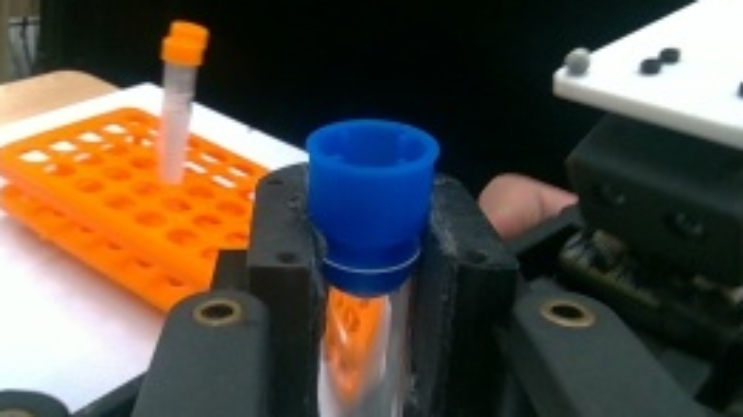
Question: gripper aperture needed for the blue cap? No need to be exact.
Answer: 18 millimetres

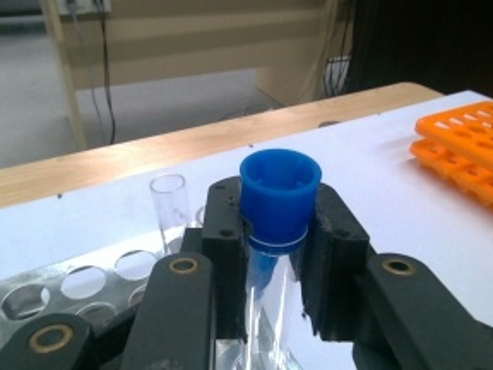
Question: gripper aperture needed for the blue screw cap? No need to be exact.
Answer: 18 millimetres

